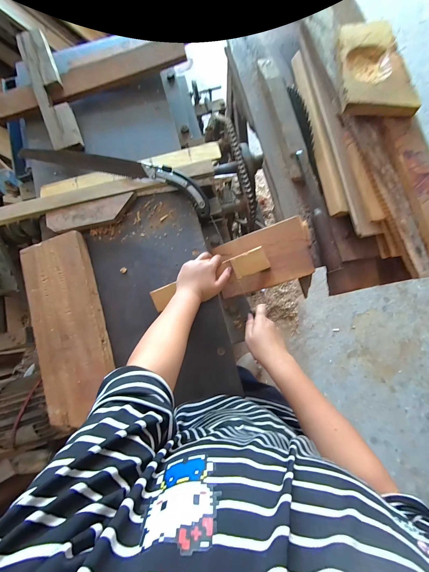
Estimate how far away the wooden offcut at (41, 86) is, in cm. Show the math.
Edge pixels: (28, 31), (69, 147)
Physical size ≈ 31.8 cm
Apparent size = √((69 − 28)² + (147 − 31)²) = 123 px
Focal length ≈ 240 px
Distance = focal length × physical size ÷ apparent size = 240 × 31.8 ÷ 123 = 62.0 cm
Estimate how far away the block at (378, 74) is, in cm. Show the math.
Edge pixels: (378, 21), (378, 116)
Physical size ≈ 18.1 cm
Apparent size = 116 − 21 = 95 px
Distance = focal length × physical size ÷ apparent size = 240 × 18.1 ÷ 95 = 45.7 cm
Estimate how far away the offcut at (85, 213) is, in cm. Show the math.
Edge pixels: (45, 219), (135, 198)
Physical size ≈ 22.9 cm
Apparent size = √((135 − 45)² + (219 − 198)²) = 92 px
Distance = focal length × physical size ÷ apparent size = 240 × 22.9 ÷ 92 = 59.7 cm
